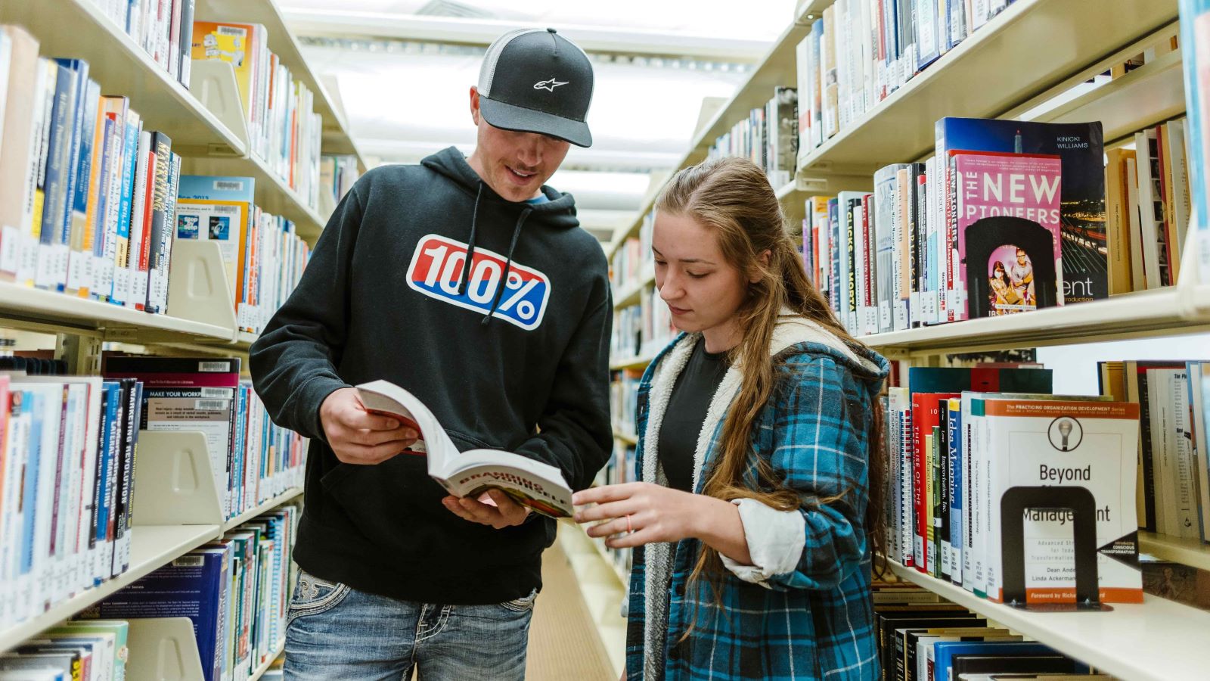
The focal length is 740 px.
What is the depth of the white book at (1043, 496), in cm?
98.4
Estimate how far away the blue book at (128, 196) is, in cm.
114.6
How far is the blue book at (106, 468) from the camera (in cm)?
105.4
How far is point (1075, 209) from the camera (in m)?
1.107
